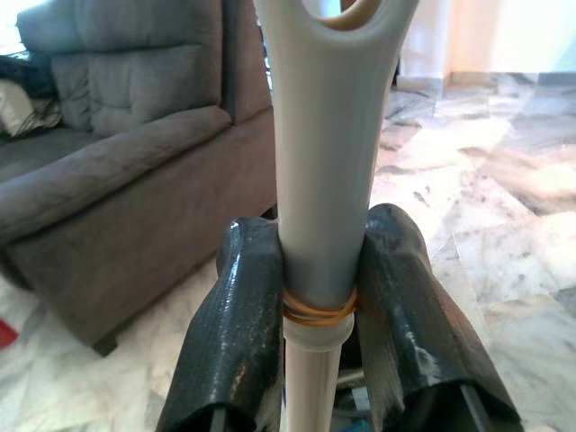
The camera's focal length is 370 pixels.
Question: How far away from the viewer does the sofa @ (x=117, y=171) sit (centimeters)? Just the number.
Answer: 86.2

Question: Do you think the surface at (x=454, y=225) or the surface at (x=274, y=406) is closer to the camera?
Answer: surface at (x=274, y=406)

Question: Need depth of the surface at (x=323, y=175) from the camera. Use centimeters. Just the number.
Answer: 7.0

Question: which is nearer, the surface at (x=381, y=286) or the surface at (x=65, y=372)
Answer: surface at (x=381, y=286)

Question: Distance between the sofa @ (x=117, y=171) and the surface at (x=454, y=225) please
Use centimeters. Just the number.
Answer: 106.2

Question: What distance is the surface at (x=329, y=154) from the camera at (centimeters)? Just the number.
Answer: 6.8

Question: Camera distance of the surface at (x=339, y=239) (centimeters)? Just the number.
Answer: 7.9

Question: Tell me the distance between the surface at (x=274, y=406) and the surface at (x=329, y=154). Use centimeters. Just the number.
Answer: 4.5

